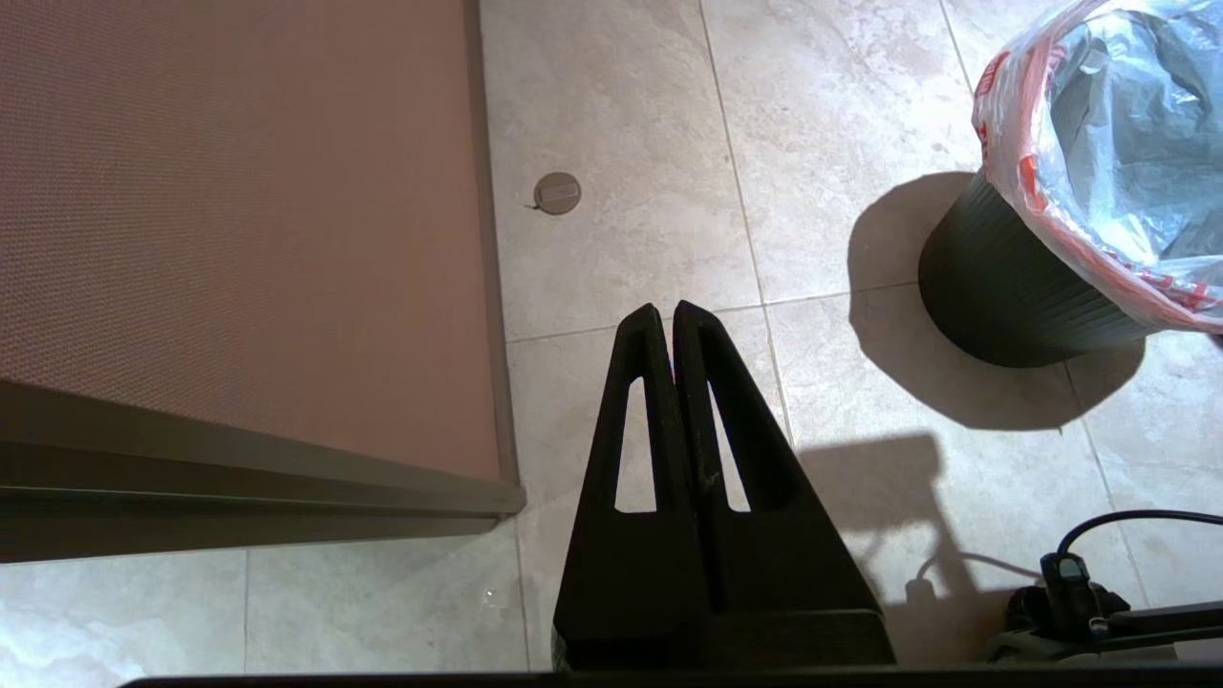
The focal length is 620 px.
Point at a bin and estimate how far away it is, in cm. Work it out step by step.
Location: (1001, 288)
Edge pixels: (935, 227), (1071, 357)
Size in pixels = √((1071 − 935)² + (357 − 227)²) = 188 px
Actual size ≈ 17.9 cm
Distance = focal length × actual size ÷ size in pixels = 620 × 17.9 ÷ 188 = 59.0 cm
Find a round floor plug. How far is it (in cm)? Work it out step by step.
Location: (558, 193)
Edge pixels: (534, 186), (579, 201)
Size in pixels = √((579 − 534)² + (201 − 186)²) = 47 px
Actual size ≈ 6.0 cm
Distance = focal length × actual size ÷ size in pixels = 620 × 6.0 ÷ 47 = 79.1 cm
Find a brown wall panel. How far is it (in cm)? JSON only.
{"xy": [239, 211], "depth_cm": 24.1}
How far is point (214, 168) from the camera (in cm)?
23.0
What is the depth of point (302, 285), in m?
0.281
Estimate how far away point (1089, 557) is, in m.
0.617
